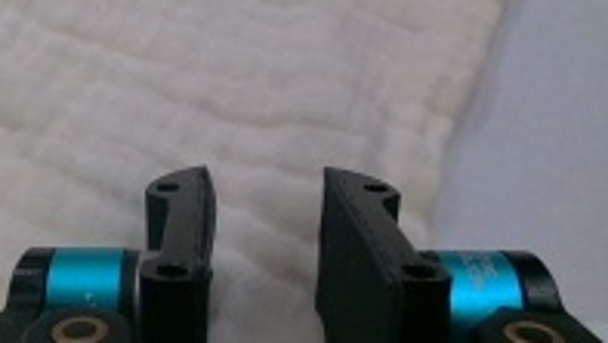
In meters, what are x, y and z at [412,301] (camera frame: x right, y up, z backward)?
(0.011, -0.014, -0.073)

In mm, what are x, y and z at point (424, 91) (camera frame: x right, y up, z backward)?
(24, 16, -142)

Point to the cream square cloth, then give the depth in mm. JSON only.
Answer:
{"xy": [57, 23], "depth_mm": 137}

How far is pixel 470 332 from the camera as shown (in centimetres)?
7.6

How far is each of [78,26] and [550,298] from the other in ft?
0.340

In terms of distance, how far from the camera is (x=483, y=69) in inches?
5.79

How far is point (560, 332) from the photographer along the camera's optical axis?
0.075 metres

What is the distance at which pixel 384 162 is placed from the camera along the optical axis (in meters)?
0.131

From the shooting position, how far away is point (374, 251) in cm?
7.8

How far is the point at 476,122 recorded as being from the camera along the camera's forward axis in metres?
0.140

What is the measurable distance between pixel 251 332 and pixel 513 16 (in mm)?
93

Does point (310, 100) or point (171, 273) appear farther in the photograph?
point (310, 100)

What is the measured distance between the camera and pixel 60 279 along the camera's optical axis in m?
0.077

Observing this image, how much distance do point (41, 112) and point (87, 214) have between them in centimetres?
2.5

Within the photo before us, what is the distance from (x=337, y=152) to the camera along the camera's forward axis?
0.130 metres

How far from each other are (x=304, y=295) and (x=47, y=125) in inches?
2.29

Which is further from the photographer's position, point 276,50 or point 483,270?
point 276,50

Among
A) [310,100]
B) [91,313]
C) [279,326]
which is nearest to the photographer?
[91,313]
